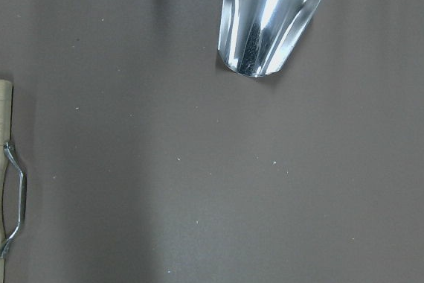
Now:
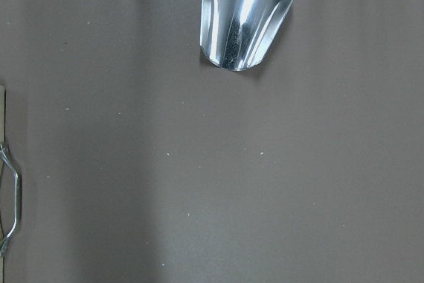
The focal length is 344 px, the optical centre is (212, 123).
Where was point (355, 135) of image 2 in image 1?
[370, 148]
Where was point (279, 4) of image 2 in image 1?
[301, 10]
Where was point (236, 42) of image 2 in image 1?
[255, 47]
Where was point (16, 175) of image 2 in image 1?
[21, 175]
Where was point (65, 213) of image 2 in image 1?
[71, 215]
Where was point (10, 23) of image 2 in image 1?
[21, 16]
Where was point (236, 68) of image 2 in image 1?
[253, 75]
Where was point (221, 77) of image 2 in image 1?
[237, 82]
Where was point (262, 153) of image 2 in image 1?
[274, 161]
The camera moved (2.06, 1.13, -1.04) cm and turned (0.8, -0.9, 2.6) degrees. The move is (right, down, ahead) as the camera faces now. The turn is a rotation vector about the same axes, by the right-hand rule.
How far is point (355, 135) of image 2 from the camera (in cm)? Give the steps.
Same point in image 1: (370, 148)
Lens distortion: small
Without the rotation = (370, 148) rotated by (-0.8, 0.9, -2.6) degrees = (378, 146)
Parallax in x = 378 − 355 = 23 px
Pixels from centre = 378 − 212 = 166 px
Depth = (focal length × move right − pixels from centre × move ahead) ÷ parallax = (344 × 2.06 − 166 × (-1.04)) ÷ 23 = (708.64 − (-172.64)) ÷ 23 = 881.28 ÷ 23 = 38.3 cm
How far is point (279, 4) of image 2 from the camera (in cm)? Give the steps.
Same point in image 1: (301, 10)
Lens distortion: small
Without the rotation = (301, 10) rotated by (-0.8, 0.9, -2.6) degrees = (301, 11)
Parallax in x = 301 − 279 = 22 px
Pixels from centre = 301 − 212 = 89 px
Depth = (focal length × move right − pixels from centre × move ahead) ÷ parallax = (344 × 2.06 − 89 × (-1.04)) ÷ 22 = (708.64 − (-92.56)) ÷ 22 = 801.2 ÷ 22 = 36.4 cm
